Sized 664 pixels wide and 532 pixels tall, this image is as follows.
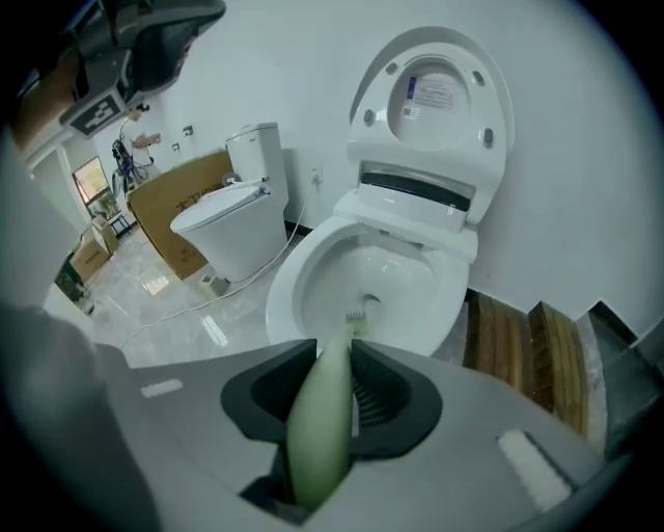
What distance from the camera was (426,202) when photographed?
0.33 meters

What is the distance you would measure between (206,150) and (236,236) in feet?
2.56

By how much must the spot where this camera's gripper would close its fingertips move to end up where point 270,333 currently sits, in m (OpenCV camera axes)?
(-0.089, 0.049, 0.103)

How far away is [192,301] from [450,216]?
117.4 cm

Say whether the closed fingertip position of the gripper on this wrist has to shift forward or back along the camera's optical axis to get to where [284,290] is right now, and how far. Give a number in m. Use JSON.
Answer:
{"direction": "forward", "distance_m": 0.160}

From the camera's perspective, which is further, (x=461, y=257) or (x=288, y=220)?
(x=288, y=220)

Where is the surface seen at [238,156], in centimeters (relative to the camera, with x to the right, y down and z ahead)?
(-50.3, -55.6, 64.0)

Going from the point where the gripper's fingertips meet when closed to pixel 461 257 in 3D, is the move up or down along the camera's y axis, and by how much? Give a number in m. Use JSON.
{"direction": "up", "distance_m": 0.068}

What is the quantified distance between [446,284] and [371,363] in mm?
276

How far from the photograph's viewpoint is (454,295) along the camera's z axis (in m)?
0.25

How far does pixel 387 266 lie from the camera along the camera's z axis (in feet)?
1.57

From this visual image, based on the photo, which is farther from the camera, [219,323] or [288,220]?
[288,220]

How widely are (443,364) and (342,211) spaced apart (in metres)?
0.43

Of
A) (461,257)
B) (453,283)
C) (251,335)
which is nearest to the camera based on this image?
(453,283)

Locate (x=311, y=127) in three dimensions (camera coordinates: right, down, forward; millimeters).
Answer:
(-105, -615, 570)

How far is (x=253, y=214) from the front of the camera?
65.7cm

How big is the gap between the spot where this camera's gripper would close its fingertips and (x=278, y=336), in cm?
13.6

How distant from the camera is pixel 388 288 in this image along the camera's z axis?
47.2 cm

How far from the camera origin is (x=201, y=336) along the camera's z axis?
1.802 feet

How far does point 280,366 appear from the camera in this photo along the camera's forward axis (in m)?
0.07

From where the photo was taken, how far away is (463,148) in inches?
9.01

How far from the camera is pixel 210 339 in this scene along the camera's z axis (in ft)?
1.78

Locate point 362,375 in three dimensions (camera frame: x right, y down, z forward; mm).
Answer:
(18, 74, 89)

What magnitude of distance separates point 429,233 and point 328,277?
288 millimetres

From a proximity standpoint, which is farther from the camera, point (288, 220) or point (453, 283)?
point (288, 220)

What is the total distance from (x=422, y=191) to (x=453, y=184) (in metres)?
0.08

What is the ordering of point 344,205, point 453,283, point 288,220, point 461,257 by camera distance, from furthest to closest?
point 288,220, point 344,205, point 461,257, point 453,283
